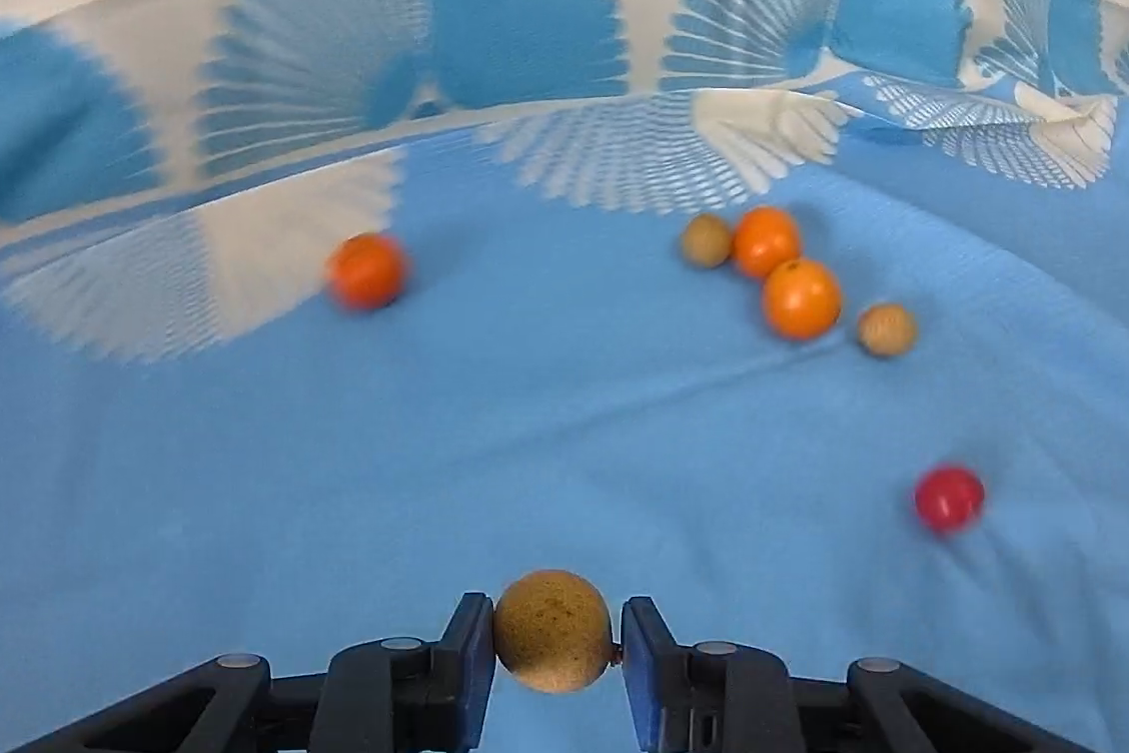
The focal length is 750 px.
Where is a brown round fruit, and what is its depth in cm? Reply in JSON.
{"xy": [553, 631], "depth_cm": 13.0}
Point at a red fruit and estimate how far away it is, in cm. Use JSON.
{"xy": [949, 498], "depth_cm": 27.8}
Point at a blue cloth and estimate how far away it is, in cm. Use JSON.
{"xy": [183, 516], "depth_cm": 28.9}
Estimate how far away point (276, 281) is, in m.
0.367
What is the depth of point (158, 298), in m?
0.357
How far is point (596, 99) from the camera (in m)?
0.424
